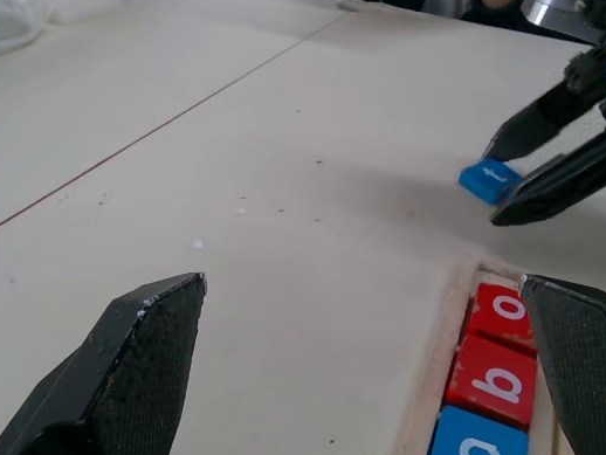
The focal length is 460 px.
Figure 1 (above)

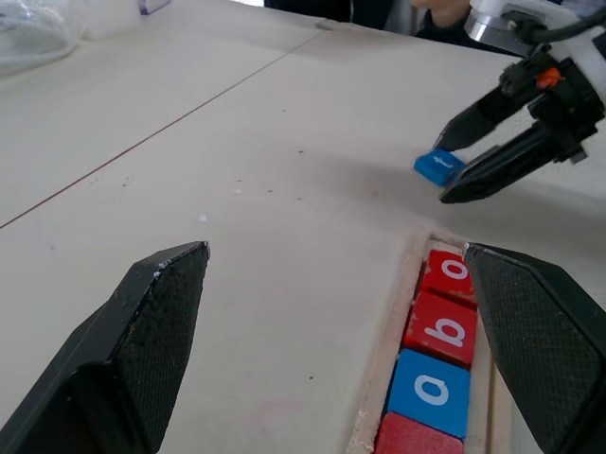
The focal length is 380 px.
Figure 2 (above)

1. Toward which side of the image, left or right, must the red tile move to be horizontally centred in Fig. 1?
Left
